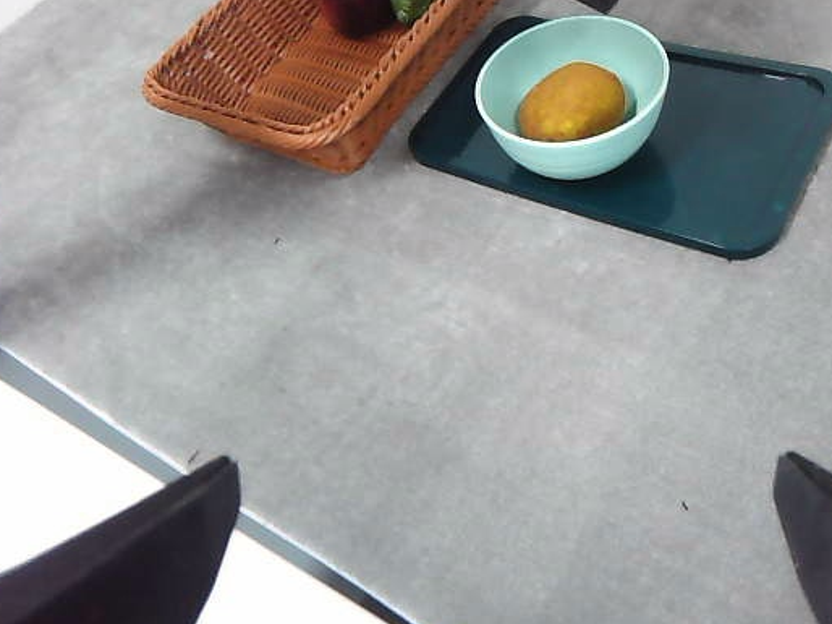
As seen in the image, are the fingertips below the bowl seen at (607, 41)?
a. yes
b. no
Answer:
a
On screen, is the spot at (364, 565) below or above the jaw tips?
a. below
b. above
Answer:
a
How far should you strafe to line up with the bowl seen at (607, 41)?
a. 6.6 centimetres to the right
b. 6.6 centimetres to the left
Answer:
a
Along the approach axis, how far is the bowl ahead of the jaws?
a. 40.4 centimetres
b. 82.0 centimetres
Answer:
a
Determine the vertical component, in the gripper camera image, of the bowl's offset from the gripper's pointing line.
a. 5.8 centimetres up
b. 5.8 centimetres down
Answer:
a
